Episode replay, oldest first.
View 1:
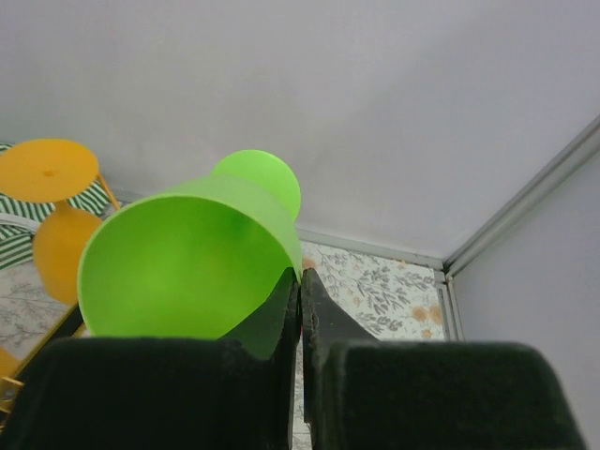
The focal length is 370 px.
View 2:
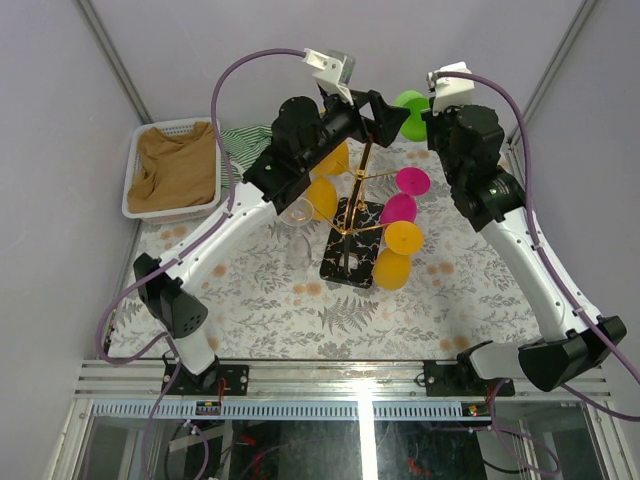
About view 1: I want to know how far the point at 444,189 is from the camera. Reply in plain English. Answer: The depth at the point at 444,189 is 61 centimetres.
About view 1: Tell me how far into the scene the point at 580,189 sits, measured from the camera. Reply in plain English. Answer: Measured from the camera, the point at 580,189 is 51 centimetres away.
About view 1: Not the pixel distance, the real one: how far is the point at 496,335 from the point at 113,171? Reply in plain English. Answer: The 3D distance between the point at 496,335 and the point at 113,171 comes to 71 centimetres.
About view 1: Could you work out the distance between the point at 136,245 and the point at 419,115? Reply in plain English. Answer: The 3D distance between the point at 136,245 and the point at 419,115 comes to 45 centimetres.
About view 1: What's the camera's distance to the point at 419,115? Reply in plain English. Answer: Measured from the camera, the point at 419,115 is 50 centimetres away.
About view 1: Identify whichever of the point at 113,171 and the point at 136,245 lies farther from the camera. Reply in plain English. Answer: Depth comparison of the point at 113,171 and the point at 136,245: the farther is the point at 113,171.
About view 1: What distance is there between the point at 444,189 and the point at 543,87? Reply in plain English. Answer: The vector from the point at 444,189 to the point at 543,87 has a length of 20 centimetres.
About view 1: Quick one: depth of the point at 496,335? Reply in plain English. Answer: The estimated depth of the point at 496,335 from the camera is 62 centimetres.
